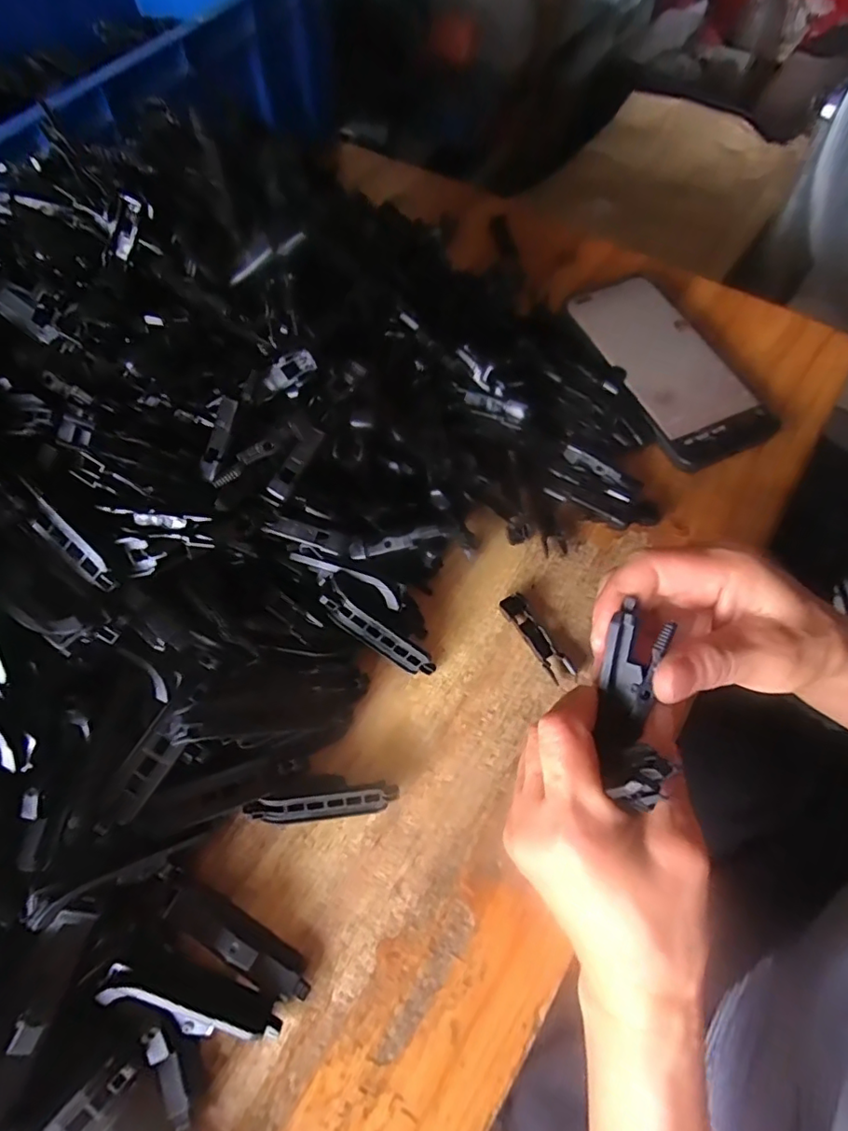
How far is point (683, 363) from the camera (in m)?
0.379
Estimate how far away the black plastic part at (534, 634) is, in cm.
30.7
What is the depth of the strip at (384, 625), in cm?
29.4
